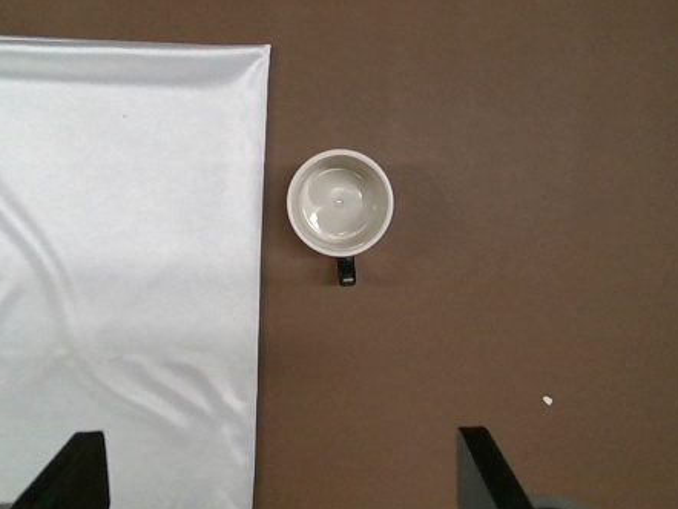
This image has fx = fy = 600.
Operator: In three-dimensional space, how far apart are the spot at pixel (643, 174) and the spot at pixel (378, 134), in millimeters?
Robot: 273
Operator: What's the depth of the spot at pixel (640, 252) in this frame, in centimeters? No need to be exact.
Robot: 61
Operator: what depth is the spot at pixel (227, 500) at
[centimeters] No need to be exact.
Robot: 63
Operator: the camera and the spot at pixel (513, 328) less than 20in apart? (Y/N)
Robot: N
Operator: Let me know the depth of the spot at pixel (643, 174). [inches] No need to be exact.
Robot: 24
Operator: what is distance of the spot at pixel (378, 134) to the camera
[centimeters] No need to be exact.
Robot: 60
